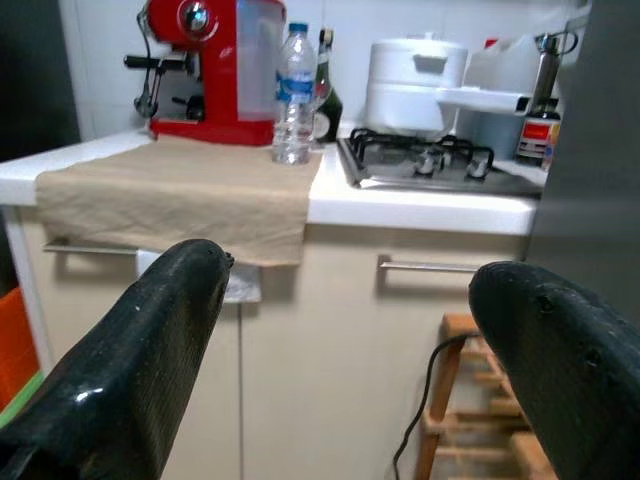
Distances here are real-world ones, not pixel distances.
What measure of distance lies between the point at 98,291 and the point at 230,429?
0.31 metres

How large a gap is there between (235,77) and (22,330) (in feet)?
1.79

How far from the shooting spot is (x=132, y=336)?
0.06 m

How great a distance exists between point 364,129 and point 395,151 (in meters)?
0.17

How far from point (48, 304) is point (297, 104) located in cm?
45.5

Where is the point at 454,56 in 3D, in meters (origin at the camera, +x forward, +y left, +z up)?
(0.743, -0.249, 0.329)

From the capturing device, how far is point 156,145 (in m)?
0.72

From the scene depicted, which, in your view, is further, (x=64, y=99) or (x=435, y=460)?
(x=64, y=99)

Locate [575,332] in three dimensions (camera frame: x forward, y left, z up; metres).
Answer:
(0.067, -0.043, -0.016)

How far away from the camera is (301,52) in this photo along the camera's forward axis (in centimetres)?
59.9

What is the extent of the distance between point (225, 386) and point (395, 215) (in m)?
0.37

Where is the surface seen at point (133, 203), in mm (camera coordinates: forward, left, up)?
(472, 218, 37)

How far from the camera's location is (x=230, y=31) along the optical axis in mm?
730

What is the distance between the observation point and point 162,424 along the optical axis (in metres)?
0.07

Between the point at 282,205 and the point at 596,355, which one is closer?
the point at 596,355

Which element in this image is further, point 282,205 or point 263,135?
point 263,135

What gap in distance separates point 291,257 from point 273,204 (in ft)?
0.23

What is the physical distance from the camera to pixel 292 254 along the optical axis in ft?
1.62

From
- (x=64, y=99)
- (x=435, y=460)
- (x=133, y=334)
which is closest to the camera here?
(x=133, y=334)

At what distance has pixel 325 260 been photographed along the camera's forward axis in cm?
53.2

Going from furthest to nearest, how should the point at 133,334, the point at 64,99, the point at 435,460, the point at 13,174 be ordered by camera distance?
the point at 64,99 → the point at 435,460 → the point at 13,174 → the point at 133,334

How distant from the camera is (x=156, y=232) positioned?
1.585 ft

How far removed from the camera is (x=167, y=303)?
7.0cm
